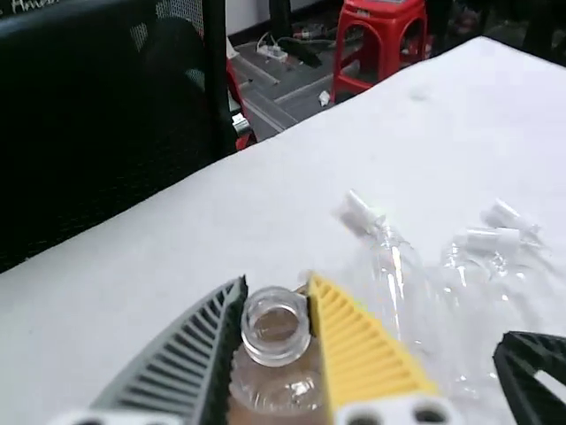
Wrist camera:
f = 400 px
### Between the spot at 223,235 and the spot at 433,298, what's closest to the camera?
That's the spot at 433,298.

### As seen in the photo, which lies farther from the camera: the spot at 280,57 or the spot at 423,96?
The more distant is the spot at 280,57.

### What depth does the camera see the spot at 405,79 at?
It's about 544 millimeters away.

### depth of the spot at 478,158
I'd estimate 427 millimeters.

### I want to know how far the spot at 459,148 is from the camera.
The depth is 441 millimeters.

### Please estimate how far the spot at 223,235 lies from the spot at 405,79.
Somewhere around 336 millimeters.

